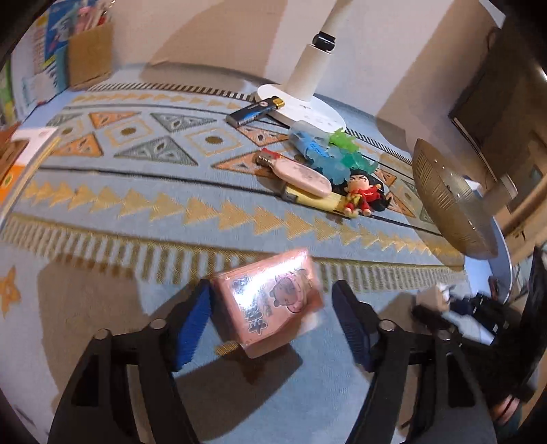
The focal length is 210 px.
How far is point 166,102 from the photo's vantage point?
8.52 inches

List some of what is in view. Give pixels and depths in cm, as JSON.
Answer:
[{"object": "pink box", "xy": [270, 302], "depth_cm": 10.5}]

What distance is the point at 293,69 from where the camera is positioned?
0.32 metres

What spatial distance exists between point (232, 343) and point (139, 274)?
7.1 cm

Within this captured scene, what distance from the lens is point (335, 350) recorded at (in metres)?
0.12

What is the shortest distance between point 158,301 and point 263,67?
41.1cm

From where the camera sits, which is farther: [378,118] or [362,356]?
[378,118]

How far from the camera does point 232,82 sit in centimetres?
30.5

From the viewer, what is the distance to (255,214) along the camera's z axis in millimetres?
166

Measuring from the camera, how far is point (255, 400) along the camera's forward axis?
0.303 ft

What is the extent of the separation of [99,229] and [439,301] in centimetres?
28.6

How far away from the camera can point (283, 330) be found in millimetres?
106

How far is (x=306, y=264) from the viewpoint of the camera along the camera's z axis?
0.386 ft

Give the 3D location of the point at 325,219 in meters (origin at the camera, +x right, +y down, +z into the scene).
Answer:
(0.050, -0.008, 0.189)

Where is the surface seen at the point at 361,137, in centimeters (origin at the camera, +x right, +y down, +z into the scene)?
(17.0, -17.1, 34.4)

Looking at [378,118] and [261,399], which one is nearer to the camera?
[261,399]

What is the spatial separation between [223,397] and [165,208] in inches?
5.25
